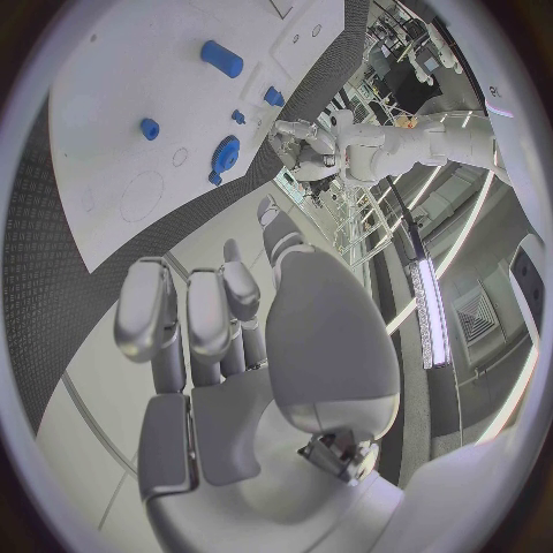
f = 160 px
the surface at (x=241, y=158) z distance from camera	12 inches.
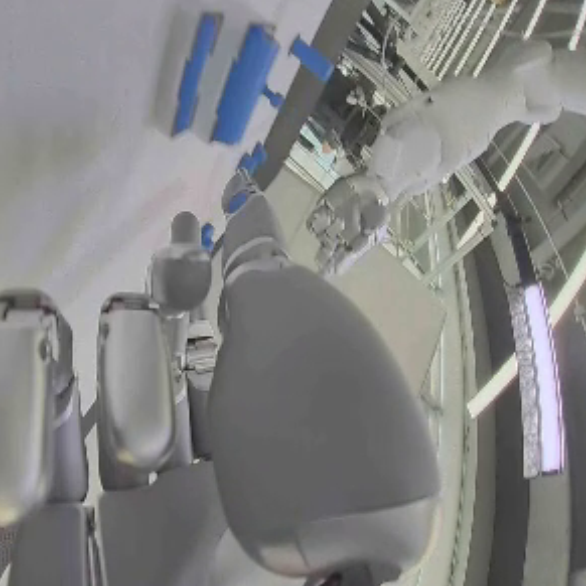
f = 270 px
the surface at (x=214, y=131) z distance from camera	6 inches.
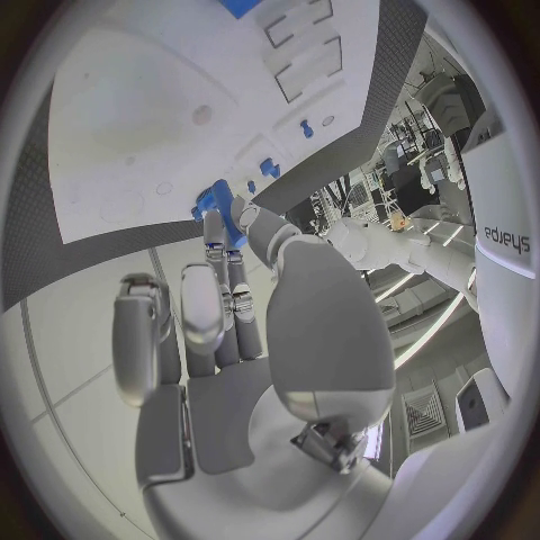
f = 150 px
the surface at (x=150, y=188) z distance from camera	6 inches.
